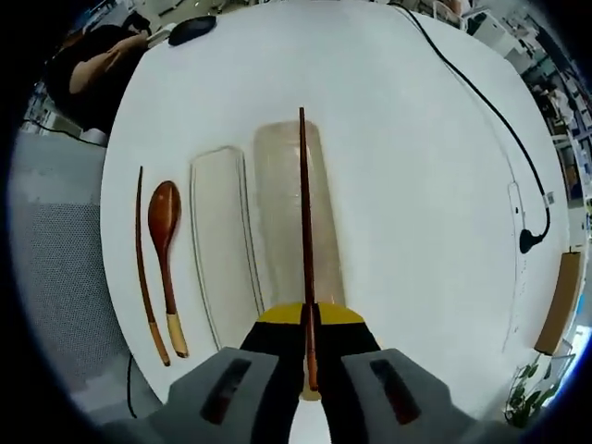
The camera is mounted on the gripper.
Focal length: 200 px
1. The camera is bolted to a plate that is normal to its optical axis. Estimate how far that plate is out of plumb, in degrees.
85
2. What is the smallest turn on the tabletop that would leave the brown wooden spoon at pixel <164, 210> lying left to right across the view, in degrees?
86
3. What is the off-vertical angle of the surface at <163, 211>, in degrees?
88
